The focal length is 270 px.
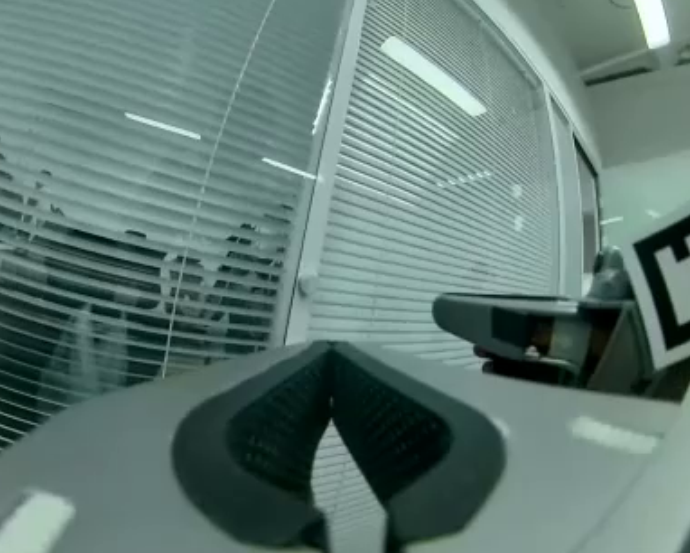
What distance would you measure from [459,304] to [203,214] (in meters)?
0.326

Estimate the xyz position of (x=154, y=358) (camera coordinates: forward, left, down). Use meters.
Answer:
(0.320, 0.246, 0.119)

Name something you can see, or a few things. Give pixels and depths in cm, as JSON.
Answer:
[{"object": "knob", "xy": [304, 288], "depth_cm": 40.1}]

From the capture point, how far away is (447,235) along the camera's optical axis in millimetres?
579

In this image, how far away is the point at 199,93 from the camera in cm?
30.1

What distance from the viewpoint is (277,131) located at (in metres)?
0.371

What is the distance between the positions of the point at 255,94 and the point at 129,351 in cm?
40.9

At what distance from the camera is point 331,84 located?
0.405 metres

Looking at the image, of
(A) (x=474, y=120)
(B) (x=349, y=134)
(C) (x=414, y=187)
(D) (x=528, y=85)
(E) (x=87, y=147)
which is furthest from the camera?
(D) (x=528, y=85)

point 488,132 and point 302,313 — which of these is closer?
point 302,313

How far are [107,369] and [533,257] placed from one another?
1.076 metres

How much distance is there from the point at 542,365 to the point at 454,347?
0.516m

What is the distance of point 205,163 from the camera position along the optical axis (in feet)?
1.064

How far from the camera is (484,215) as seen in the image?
2.149 ft

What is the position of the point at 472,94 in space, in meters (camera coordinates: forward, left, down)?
(0.631, -0.379, -0.505)

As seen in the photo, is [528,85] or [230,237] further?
[528,85]

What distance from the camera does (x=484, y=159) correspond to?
2.146 ft

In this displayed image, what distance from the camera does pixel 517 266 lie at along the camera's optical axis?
750mm
